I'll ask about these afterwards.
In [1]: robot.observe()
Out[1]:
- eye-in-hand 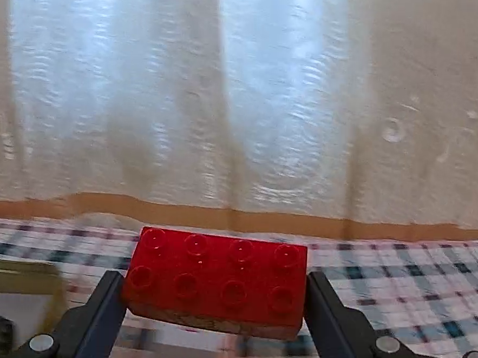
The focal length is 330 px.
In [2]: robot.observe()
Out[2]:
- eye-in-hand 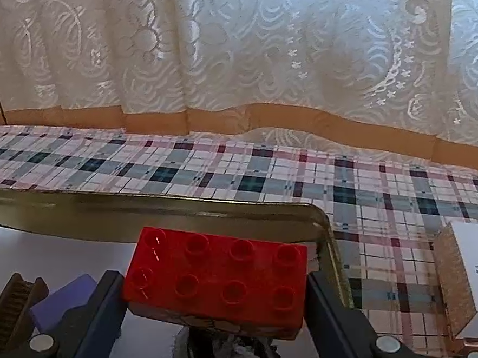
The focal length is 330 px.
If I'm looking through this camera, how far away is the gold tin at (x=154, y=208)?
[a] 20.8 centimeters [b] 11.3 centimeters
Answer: [a] 20.8 centimeters
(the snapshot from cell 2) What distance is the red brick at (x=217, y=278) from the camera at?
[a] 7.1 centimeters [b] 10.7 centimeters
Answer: [b] 10.7 centimeters
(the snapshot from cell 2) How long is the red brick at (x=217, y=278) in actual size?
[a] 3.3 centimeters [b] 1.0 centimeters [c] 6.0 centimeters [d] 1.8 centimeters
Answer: [c] 6.0 centimeters
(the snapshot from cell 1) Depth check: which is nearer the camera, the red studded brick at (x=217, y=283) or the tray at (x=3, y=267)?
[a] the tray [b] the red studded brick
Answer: [b] the red studded brick
